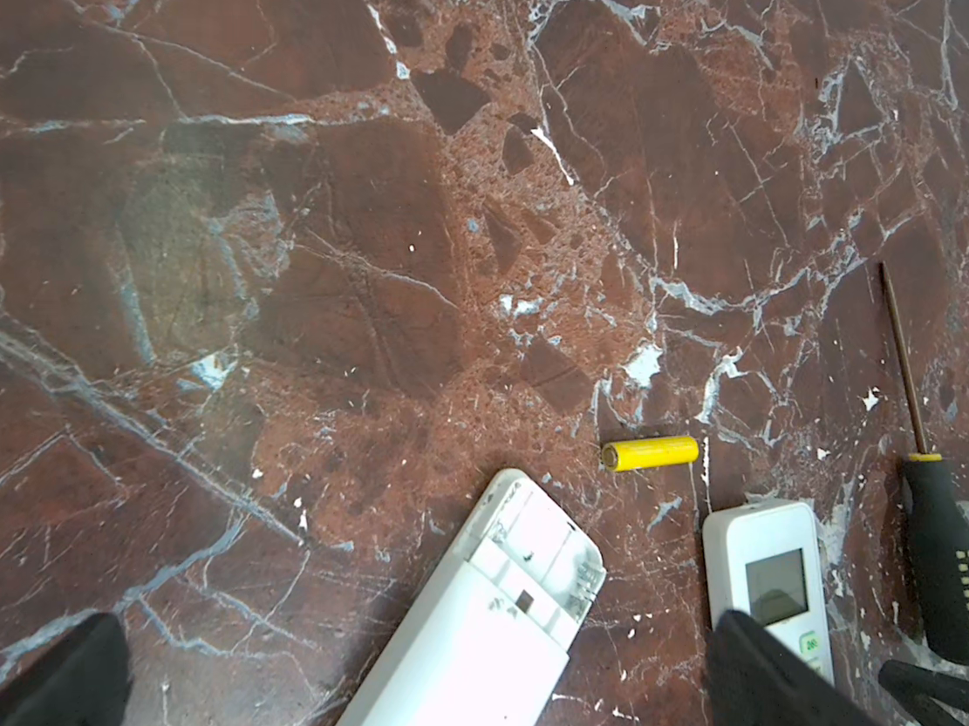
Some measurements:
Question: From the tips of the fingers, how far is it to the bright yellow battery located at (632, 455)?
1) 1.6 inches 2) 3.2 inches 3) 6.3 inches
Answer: 3) 6.3 inches

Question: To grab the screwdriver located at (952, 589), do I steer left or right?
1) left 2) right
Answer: 2) right

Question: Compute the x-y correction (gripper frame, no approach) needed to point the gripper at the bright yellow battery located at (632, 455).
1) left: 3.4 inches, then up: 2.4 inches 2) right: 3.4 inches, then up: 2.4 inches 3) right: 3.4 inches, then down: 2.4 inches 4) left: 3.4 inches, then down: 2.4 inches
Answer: 3) right: 3.4 inches, then down: 2.4 inches

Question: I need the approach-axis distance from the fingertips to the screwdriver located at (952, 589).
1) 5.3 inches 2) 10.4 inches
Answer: 1) 5.3 inches

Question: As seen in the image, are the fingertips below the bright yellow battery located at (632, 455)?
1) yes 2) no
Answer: 1) yes

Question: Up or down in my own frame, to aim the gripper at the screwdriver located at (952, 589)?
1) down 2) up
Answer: 1) down

